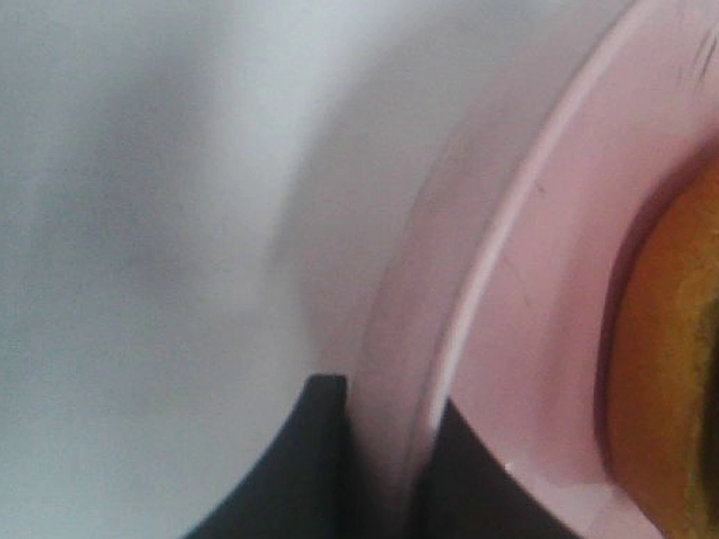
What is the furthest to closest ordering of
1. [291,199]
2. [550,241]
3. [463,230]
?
[291,199], [550,241], [463,230]

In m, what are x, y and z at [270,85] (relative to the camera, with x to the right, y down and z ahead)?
(-0.019, -0.041, 0.153)

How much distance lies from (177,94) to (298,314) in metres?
0.057

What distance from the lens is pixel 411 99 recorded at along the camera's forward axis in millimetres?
180

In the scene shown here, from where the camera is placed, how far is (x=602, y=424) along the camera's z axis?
153 mm

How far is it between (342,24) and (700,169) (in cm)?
8.7

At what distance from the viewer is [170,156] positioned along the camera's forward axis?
0.142 m

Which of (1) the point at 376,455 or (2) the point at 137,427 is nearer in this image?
(1) the point at 376,455

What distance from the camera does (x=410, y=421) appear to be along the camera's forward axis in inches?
3.32

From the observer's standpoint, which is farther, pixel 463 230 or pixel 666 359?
pixel 666 359

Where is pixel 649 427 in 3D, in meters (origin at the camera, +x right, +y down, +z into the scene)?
(0.059, 0.032, 0.144)

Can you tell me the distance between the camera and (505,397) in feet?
0.425

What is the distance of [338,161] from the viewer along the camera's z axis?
16.8 centimetres

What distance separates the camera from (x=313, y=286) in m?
0.169

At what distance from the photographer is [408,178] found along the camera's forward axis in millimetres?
183

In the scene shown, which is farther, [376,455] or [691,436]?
[691,436]

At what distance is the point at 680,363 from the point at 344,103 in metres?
0.093

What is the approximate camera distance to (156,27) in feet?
0.444

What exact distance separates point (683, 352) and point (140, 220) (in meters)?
0.110

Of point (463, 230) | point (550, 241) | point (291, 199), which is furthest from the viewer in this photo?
point (291, 199)

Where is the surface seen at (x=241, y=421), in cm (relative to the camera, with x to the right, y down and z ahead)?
(-2.7, 3.5, 16.3)

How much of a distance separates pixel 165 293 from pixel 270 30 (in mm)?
61
